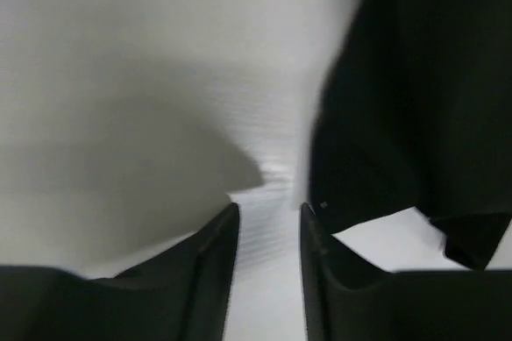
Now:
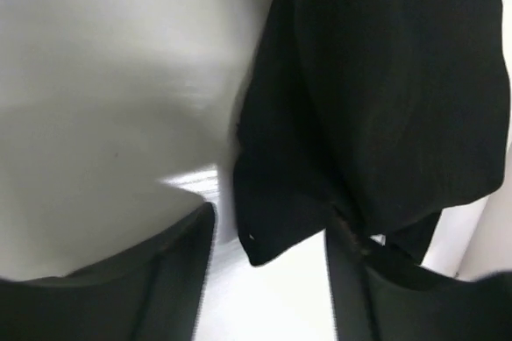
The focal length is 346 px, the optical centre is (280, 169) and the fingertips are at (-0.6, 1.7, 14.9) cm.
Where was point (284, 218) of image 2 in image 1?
[357, 190]
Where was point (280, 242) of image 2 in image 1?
[350, 216]
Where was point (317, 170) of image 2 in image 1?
[396, 145]
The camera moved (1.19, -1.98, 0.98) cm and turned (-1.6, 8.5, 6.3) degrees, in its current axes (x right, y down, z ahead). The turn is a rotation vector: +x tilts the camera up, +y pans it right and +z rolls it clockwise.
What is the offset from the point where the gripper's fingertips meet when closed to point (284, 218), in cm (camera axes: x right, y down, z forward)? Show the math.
In image 1: (357, 190)
Lens distortion: small
Corrected for the turn = (357, 190) rotated by (1.6, -8.5, -6.3) degrees = (306, 174)
Parallax in y = 174 - 218 = -44 px
Pixels from centre = 174 - 169 = 5 px
Depth = (focal length * move down - pixels from centre * move ahead) / parallax = (346 * (-1.98) - 5 * 0.98) / (-44) = (-685.08 - 4.9) / (-44) = -689.98 / (-44) = 15.7 cm
Right of the camera = (x - centre x) * depth / focal length = (284 - 280) * 15.7 / 346 = 0.2 cm
Down from the camera = (y - centre y) * depth / focal length = (218 - 169) * 15.7 / 346 = 2.2 cm
Offset = (right, down, depth) - fingertips = (0.2, 2.2, 15.7) - (-0.6, 1.7, 14.9) = (0.8, 0.5, 0.8) cm
Would closing now pinch that exact spot? yes
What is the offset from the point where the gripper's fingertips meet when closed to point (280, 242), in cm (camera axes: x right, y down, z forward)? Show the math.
In image 1: (350, 216)
Lens distortion: small
Corrected for the turn = (350, 216) rotated by (1.6, -8.5, -6.3) degrees = (302, 200)
Parallax in y = 200 - 242 = -42 px
Pixels from centre = 200 - 169 = 31 px
Depth = (focal length * move down - pixels from centre * move ahead) / parallax = (346 * (-1.98) - 31 * 0.98) / (-42) = (-685.08 - 30.38) / (-42) = -715.46 / (-42) = 17.0 cm
Right of the camera = (x - centre x) * depth / focal length = (280 - 280) * 17.0 / 346 = 0.0 cm
Down from the camera = (y - centre y) * depth / focal length = (242 - 169) * 17.0 / 346 = 3.6 cm
Offset = (right, down, depth) - fingertips = (0.0, 3.6, 17.0) - (-0.6, 1.7, 14.9) = (0.6, 1.9, 2.1) cm
Would closing now pinch that exact spot? no
